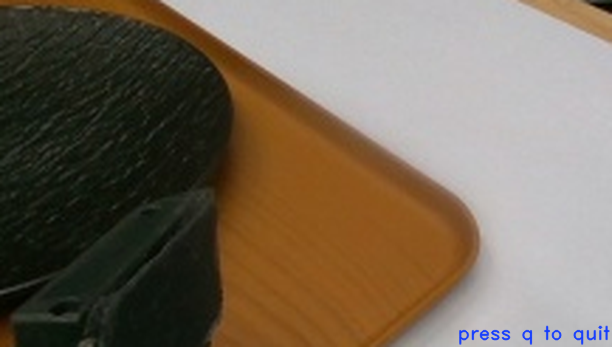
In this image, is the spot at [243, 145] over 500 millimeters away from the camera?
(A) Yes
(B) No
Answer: B
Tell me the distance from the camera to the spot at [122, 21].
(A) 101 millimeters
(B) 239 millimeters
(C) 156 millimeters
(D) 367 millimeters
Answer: D
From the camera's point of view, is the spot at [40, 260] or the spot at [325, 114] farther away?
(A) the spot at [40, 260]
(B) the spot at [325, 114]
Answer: B
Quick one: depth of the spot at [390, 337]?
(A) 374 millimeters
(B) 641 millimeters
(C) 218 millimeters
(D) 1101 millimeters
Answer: C
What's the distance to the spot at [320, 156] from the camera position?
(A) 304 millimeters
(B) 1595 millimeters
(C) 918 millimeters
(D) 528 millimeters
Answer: A
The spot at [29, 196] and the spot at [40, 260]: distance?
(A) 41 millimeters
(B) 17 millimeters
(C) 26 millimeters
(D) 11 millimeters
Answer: A
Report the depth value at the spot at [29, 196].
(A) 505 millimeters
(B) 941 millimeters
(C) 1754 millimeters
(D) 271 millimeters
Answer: D
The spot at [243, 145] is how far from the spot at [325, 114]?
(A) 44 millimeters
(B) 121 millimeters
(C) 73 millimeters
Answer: A
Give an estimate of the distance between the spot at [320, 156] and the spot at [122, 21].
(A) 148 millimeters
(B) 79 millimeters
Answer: A
